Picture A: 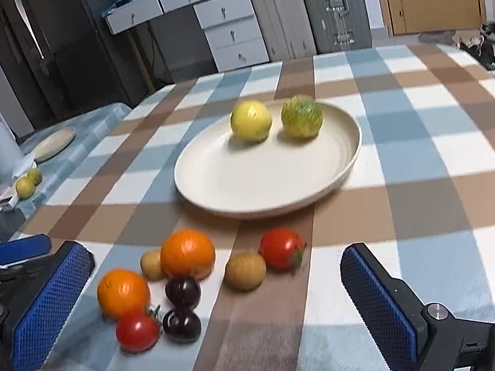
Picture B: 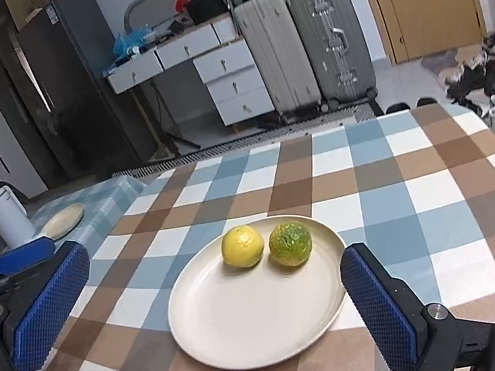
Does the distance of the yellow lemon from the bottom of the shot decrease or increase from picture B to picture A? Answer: increase
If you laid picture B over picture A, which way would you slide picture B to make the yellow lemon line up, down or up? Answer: up
